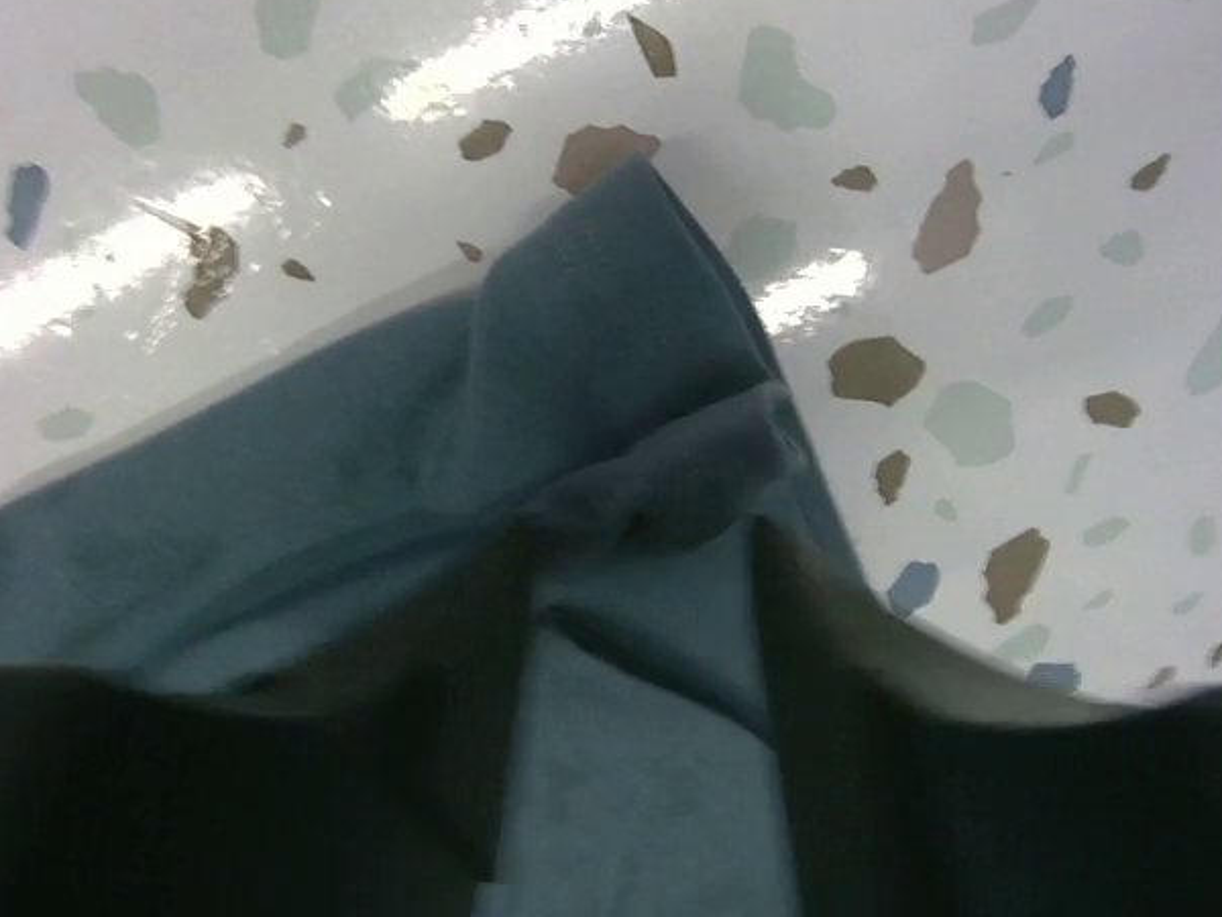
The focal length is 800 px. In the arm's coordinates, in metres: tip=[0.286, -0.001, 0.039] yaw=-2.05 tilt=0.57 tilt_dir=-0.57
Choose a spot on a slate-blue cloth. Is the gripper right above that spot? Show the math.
Slate-blue cloth: at (595, 396)
Spot straight below the gripper: (639, 516)
Error right in the picture ~ -0.008 m
Error up in the picture ~ 0.023 m
Picture right, in the arm's axes = (cos(yaw), sin(yaw)) = (cos(-2.05), sin(-2.05)) = (-0.461, -0.887)
Picture up, in the arm's axes = (-sin(yaw), cos(yaw)) = (0.887, -0.461)
Move = error right * picture right + error up * picture up = -0.008 * (-0.461, -0.887) + 0.023 * (0.887, -0.461) = (0.024, -0.004) m
Target = tip + move = (0.286, -0.001) + (0.024, -0.004) = (0.310, -0.005) m
Distance to move = sqrt(0.024**2 + (-0.004)**2) = 0.024 m
Lined up (within 0.02 m)? 0.024 >= 0.02, so no
